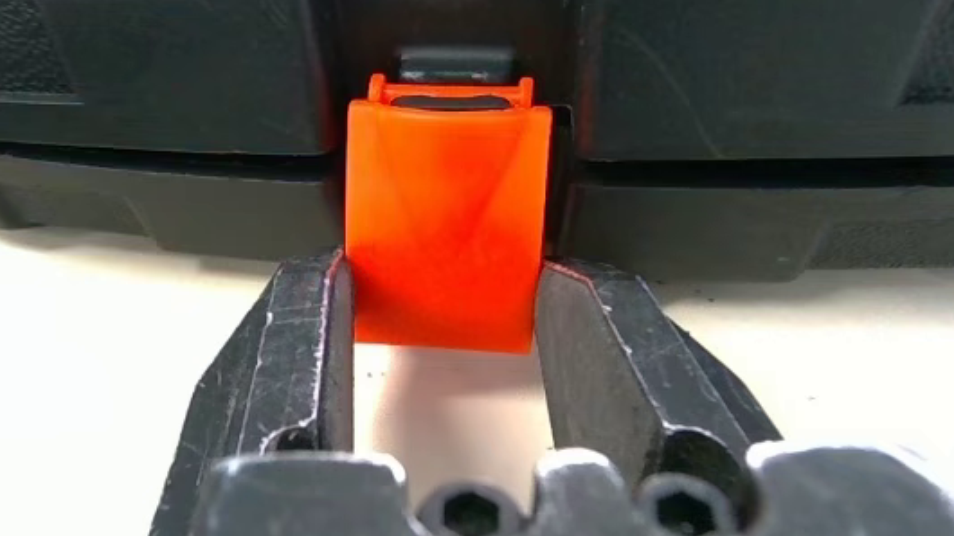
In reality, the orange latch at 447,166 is 1 inch wide.
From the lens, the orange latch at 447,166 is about 4 inches away.
